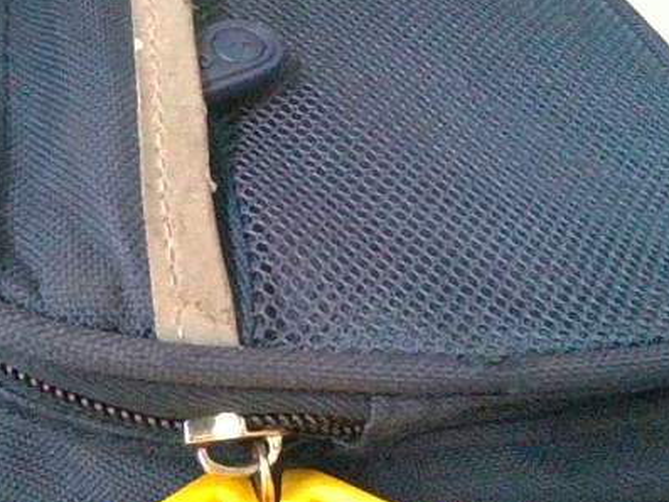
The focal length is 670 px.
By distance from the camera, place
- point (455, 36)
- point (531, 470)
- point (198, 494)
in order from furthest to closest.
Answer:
point (455, 36) → point (531, 470) → point (198, 494)

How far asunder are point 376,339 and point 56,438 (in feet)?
0.157

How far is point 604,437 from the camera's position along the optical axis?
10.6cm

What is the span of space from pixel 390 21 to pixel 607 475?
0.084 metres

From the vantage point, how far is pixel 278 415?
0.270 feet

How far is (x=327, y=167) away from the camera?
10.0 cm

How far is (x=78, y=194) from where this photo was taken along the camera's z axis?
87 millimetres

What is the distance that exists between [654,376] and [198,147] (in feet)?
0.225

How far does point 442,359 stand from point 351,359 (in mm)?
12

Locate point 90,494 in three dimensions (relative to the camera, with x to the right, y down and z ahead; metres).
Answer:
(-0.035, 0.035, 0.092)

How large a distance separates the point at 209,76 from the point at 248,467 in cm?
5.7

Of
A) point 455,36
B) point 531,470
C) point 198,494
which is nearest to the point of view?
point 198,494

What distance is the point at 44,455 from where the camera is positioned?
0.091 m

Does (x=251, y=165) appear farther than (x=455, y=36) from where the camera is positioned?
No

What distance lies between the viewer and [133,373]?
0.249ft

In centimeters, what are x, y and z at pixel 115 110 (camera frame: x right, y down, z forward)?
(-3.2, -2.0, 9.3)

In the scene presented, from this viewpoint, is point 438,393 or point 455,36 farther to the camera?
point 455,36

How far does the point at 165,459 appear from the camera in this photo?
3.59 inches

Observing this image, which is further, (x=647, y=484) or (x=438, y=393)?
(x=647, y=484)

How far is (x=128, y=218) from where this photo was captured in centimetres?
8.5

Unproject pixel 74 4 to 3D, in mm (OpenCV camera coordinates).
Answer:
(-42, -40, 104)

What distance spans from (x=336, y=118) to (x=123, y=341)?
0.164 ft

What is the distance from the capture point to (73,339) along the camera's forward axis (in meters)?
0.075
